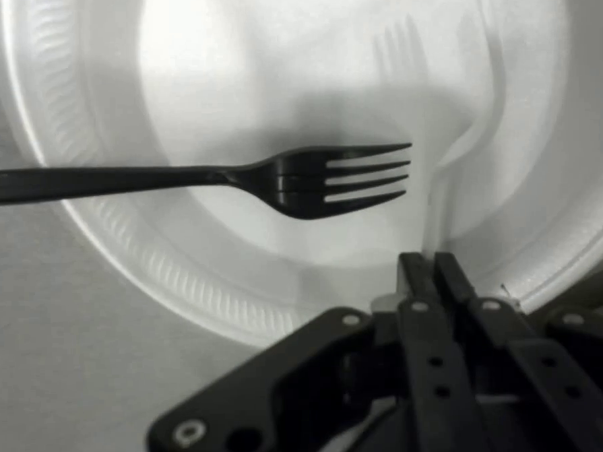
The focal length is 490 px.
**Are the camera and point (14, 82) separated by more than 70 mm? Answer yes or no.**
Yes.

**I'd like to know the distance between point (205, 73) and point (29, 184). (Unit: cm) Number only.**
7.1

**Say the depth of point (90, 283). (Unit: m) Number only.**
0.228

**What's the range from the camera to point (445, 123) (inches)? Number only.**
7.3

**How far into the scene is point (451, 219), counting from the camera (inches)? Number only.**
8.1

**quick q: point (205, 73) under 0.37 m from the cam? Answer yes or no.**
Yes.

